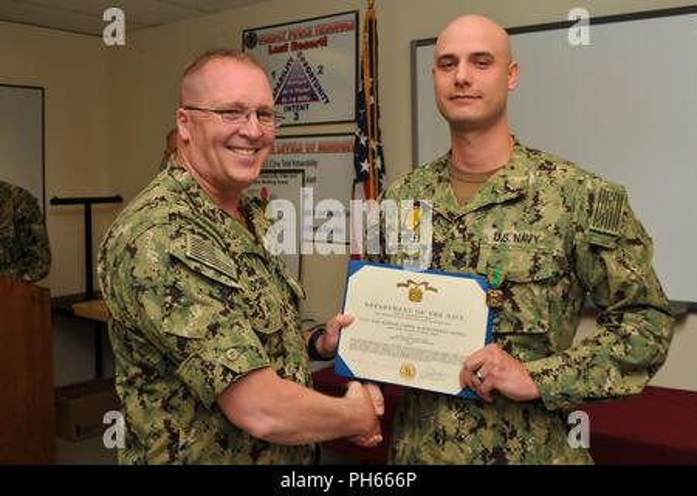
The segment joining the man with eyeglasses at column 217, row 296 and the bald man at column 536, row 273 has a length of 2 feet.
Along the camera's viewing axis, the eyeglasses at column 245, row 115 is 6 feet out.
As the crow flies, the spot at column 254, row 259 to the spot at column 268, row 391 is 1 foot.
The 3D distance between the eyeglasses at column 245, row 115 and the spot at column 567, row 237 comes to 2 feet.
The depth of the man with eyeglasses at column 217, row 296 is 5 feet.
The z-distance from the camera to the bald man at column 536, row 273 is 6 feet.
The spot at column 567, row 237 lies at roughly 6 feet from the camera.
